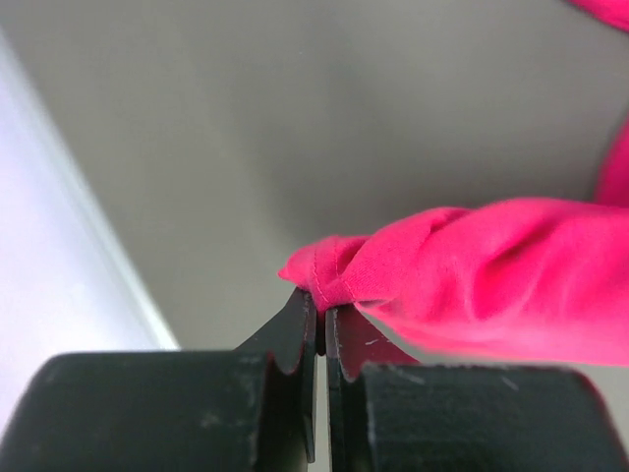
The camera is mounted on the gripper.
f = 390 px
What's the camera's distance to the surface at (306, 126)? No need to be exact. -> Looks like 29 centimetres.
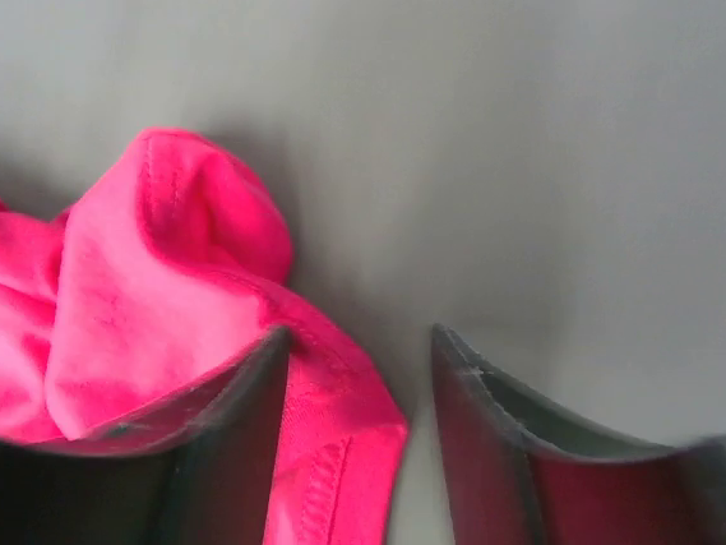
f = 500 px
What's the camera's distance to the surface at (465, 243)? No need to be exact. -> Looks like 15 centimetres.
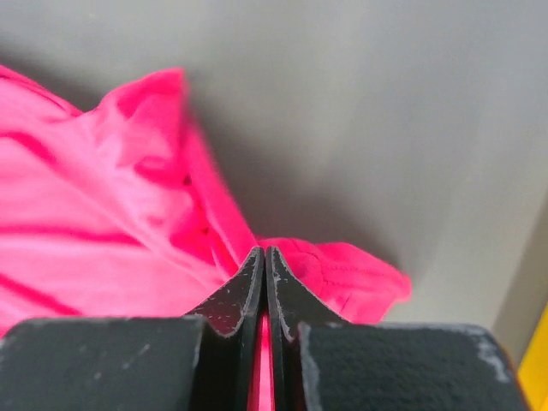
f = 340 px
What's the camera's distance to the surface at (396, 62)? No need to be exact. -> Looks like 24 centimetres.
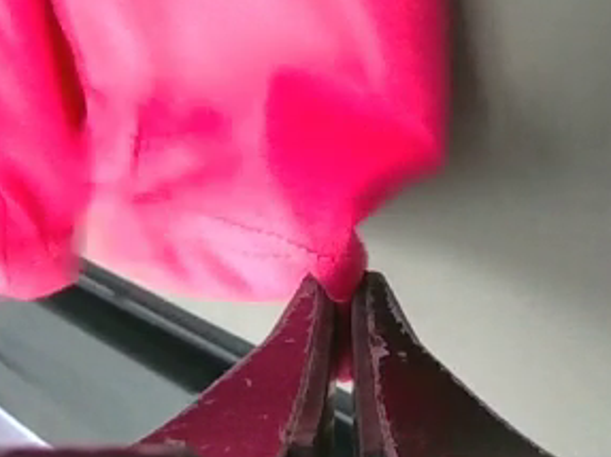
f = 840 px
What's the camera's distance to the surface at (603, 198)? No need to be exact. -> Looks like 13 centimetres.
